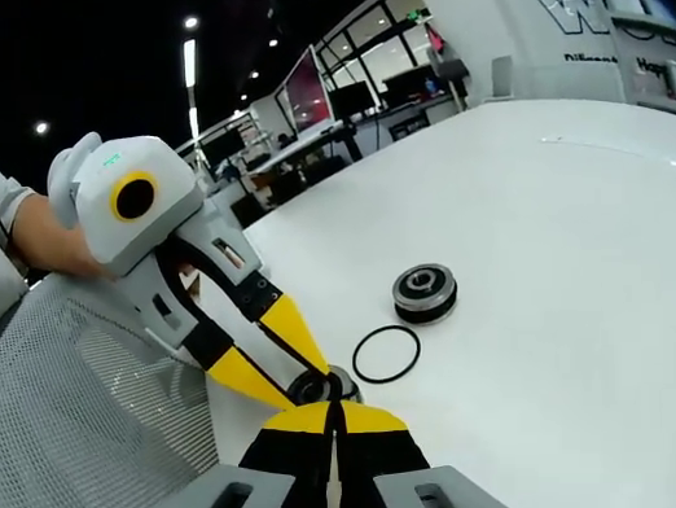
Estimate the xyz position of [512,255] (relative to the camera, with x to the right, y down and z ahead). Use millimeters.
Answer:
(133, 0, 179)

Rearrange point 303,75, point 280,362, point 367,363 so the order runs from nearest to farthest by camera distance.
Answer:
point 367,363
point 280,362
point 303,75

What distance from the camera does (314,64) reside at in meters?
0.595

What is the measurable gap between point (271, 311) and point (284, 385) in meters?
0.065

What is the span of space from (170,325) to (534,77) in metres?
2.400

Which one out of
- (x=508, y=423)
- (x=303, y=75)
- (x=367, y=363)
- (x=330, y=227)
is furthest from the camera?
(x=303, y=75)

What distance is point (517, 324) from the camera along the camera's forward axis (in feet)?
0.427

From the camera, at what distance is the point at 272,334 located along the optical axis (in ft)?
0.456

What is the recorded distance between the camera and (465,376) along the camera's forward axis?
121 mm

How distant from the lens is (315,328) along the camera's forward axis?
0.684 ft

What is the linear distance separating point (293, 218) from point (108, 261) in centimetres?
40.1

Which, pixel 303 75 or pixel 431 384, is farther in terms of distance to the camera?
pixel 303 75

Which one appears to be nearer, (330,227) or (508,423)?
(508,423)

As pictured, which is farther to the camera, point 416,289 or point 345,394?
point 416,289

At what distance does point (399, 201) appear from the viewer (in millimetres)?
358

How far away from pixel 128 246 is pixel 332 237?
0.252 metres

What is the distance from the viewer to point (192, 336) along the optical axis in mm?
125

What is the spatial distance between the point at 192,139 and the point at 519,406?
17.518 ft

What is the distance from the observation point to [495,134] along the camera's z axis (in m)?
0.463

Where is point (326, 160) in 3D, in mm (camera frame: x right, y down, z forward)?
(-104, -906, 2535)

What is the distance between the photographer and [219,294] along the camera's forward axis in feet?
1.157

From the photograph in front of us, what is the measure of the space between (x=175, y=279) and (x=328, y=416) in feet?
0.403

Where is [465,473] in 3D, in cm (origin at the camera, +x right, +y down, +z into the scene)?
(5.5, 9.2, 7.8)
